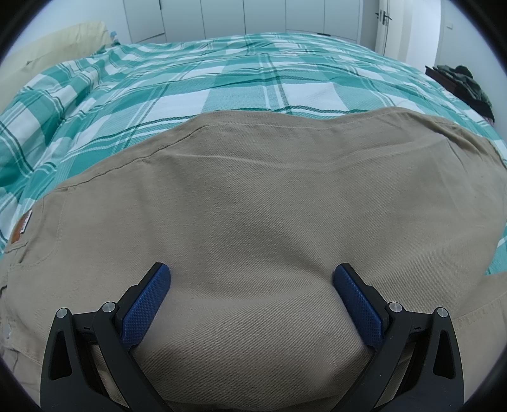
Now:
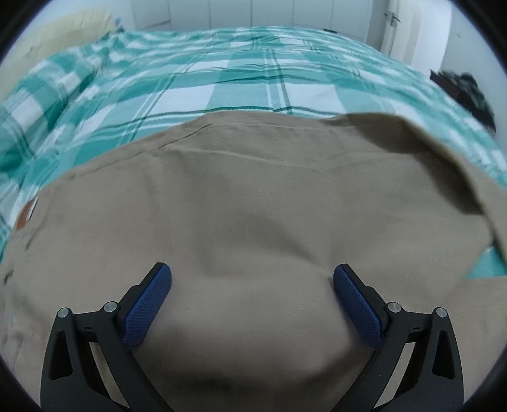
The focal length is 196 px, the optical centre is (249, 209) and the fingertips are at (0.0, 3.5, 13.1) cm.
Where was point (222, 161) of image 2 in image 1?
[218, 166]
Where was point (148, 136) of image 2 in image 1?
[140, 142]
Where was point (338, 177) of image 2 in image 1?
[343, 177]
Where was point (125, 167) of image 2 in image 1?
[118, 176]
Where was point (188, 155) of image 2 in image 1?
[182, 161]
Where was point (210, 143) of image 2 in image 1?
[204, 147]
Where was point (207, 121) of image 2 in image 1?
[201, 122]
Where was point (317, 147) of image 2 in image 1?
[318, 146]
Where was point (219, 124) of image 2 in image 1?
[214, 125]
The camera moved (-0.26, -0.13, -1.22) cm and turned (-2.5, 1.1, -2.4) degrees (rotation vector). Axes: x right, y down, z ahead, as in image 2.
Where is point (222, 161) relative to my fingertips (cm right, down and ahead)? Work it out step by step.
Same point in image 1: (218, 166)
Lens distortion: small
Without the rotation = (218, 166) rotated by (2.5, -1.1, 2.4) degrees = (216, 155)
Shift in x = 216 - 222 = -6 px, too small to triangulate
Estimated depth ≈ 14.8 cm
Right of the camera ≈ -2.2 cm
Down from the camera ≈ -3.8 cm
Offset = (right, down, depth) - fingertips = (-2.2, -3.8, 14.8) - (0.0, 3.5, 13.1) = (-2.2, -7.3, 1.7) cm
Is that point where the fingertips would close? no
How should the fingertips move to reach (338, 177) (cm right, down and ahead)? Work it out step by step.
Same point in image 1: (343, 177)
Lens distortion: small
Without the rotation = (343, 177) rotated by (2.5, -1.1, 2.4) degrees = (341, 172)
Shift in y = 172 - 177 = -5 px, too small to triangulate
Estimated depth ≈ 14.6 cm
Right of the camera ≈ 7.2 cm
Down from the camera ≈ -2.7 cm
Offset = (right, down, depth) - fingertips = (7.2, -2.7, 14.6) - (0.0, 3.5, 13.1) = (7.2, -6.2, 1.5) cm
Is that point where the fingertips would close? no
